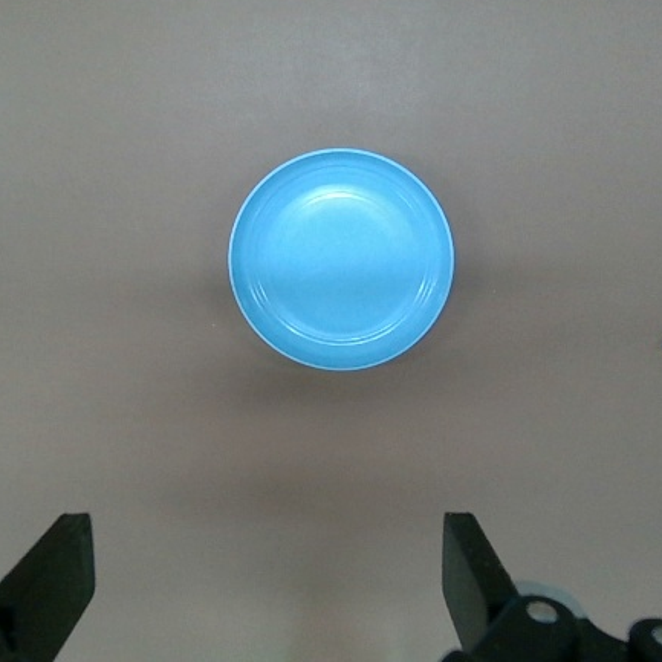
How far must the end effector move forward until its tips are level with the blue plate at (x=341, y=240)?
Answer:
14.9 inches
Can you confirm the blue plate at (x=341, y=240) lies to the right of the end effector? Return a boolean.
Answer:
True
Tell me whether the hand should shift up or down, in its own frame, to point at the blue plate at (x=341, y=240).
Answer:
Up
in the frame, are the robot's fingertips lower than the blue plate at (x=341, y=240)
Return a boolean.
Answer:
True
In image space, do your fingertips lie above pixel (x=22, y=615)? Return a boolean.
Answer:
True
